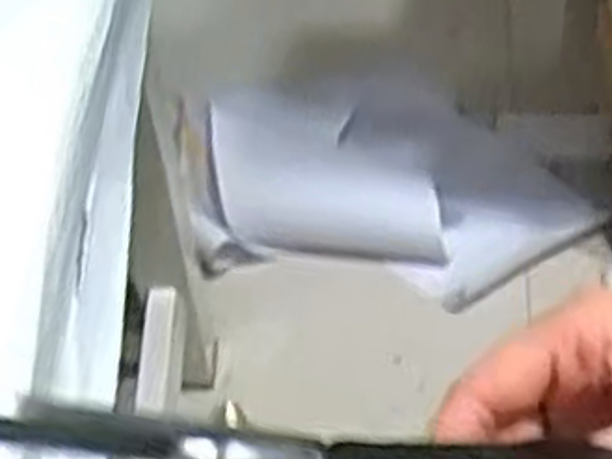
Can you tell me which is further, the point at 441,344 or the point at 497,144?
the point at 497,144

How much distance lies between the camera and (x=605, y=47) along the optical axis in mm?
1556

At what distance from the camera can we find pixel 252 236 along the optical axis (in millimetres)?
1339

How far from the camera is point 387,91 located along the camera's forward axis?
4.684 feet

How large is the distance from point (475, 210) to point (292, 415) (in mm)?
294

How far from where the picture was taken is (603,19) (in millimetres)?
1526

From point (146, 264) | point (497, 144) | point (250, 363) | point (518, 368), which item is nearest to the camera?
point (518, 368)

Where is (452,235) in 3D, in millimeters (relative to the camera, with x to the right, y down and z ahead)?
(155, 6, 1334)

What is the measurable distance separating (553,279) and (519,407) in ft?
3.100

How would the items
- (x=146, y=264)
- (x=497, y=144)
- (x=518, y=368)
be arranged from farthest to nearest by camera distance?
(x=497, y=144) > (x=146, y=264) > (x=518, y=368)

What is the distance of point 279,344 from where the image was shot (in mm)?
1283

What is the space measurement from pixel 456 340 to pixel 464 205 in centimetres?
15.7

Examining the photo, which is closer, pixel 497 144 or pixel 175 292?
pixel 175 292

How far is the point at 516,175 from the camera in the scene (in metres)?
1.414

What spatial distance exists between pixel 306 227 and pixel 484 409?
3.233 feet

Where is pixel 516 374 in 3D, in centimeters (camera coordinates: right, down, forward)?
(5.9, 4.1, 35.7)

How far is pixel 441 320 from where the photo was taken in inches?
51.04

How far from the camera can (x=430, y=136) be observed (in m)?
1.418

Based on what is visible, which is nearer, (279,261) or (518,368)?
(518,368)

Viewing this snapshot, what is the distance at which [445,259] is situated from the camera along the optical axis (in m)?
1.326

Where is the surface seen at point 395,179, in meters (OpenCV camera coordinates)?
(0.096, -0.054, 1.357)

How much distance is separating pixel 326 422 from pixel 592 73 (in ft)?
2.067

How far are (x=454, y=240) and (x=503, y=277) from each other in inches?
2.57
